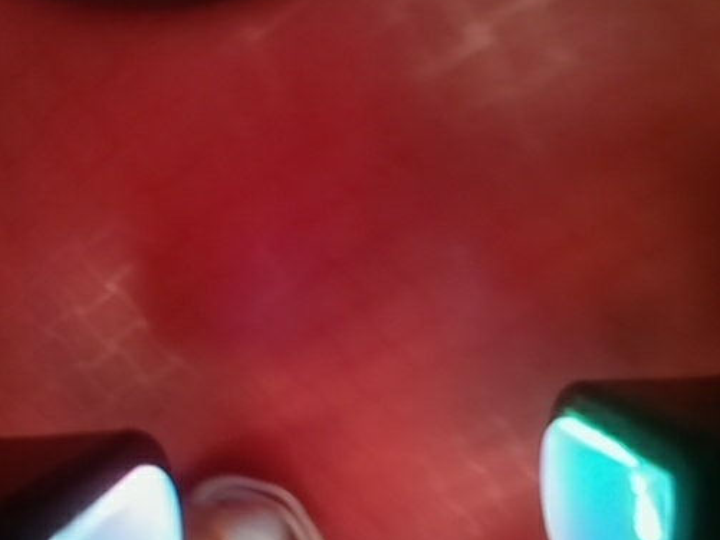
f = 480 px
The spot at <577, 175> sits 3.2in from the camera.
The direct distance between the spot at <45, 163> and the spot at <569, 32> works out to 3.7in.
The camera sees the spot at <569, 32> at a depth of 2.9in.
The image puts the spot at <276, 66> at a depth of 3.1in.
